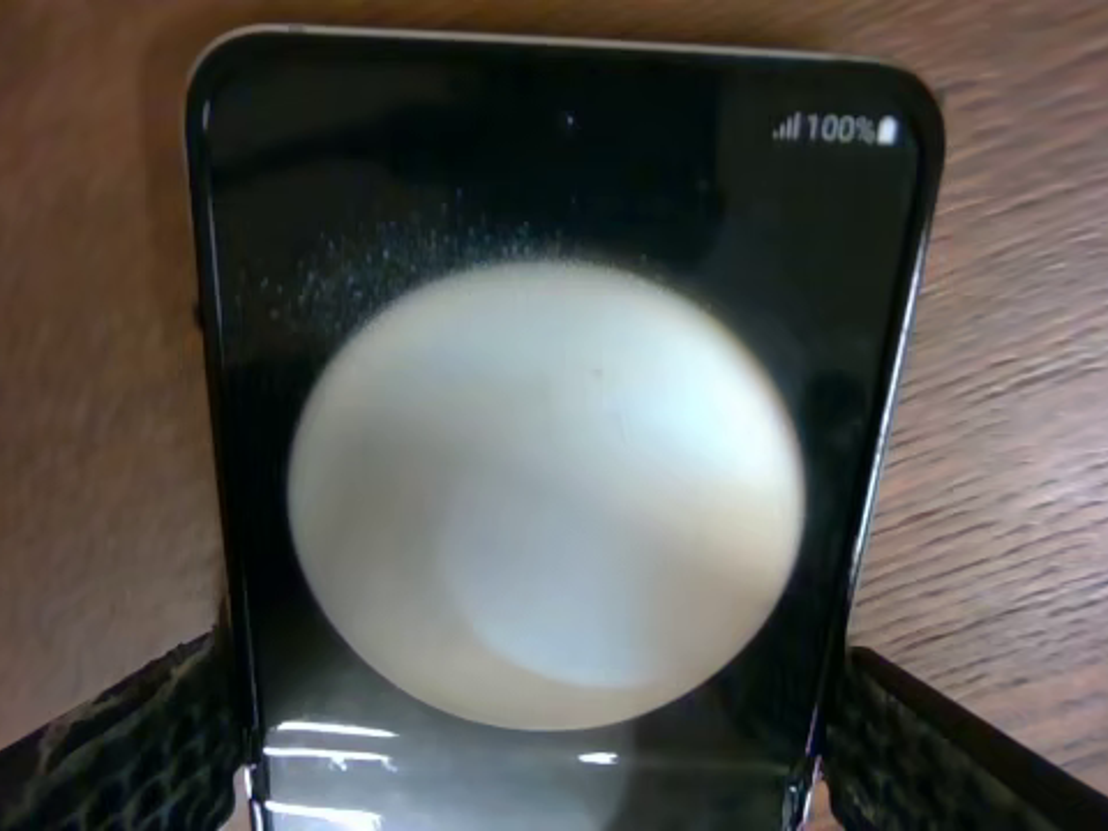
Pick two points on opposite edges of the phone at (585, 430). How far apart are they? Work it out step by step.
Real size: about 7.3 cm
Edges: (214, 426), (885, 434)
Apparent size = sqrt((885 - 214)^2 + (434 - 426)^2) = 671 px
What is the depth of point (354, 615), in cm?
8.6
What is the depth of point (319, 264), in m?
0.075
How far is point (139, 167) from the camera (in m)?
0.078
